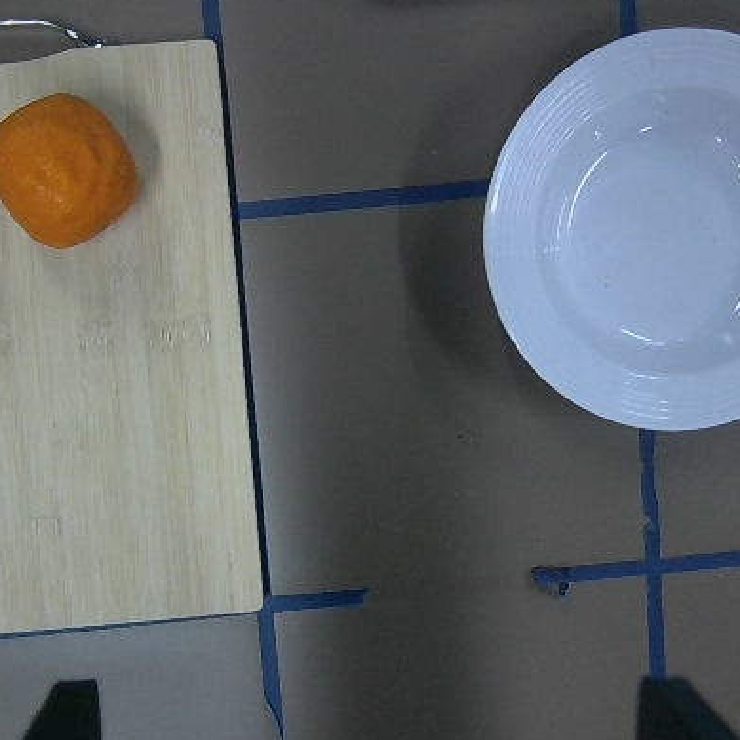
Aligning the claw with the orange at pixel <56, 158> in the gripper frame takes 12.9 centimetres to the left and 13.6 centimetres up.
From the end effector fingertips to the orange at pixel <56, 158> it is 34.0 centimetres.
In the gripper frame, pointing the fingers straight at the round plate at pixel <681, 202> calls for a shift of 21.3 centimetres to the right and 12.4 centimetres up.
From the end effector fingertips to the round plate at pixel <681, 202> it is 44.8 centimetres.
